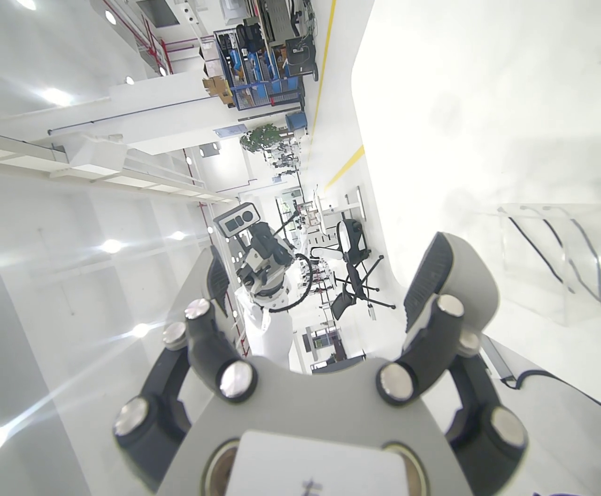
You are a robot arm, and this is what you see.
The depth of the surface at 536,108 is 18.4 cm.
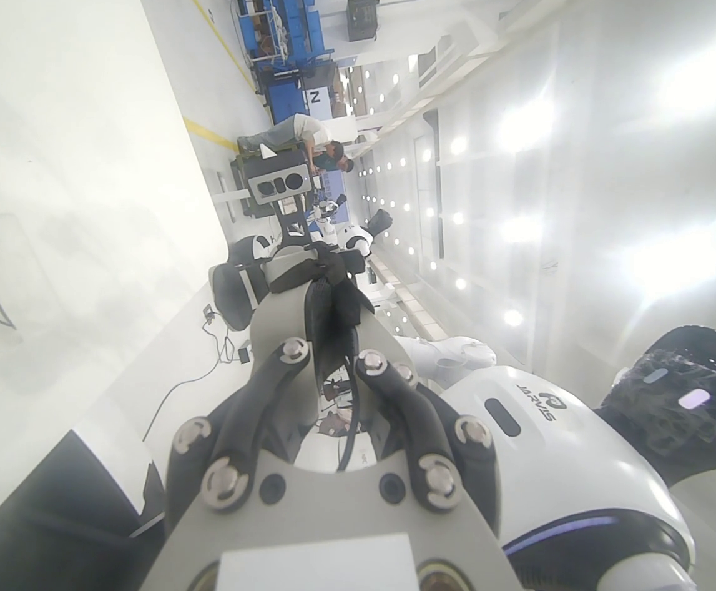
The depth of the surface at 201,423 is 7.3 cm.
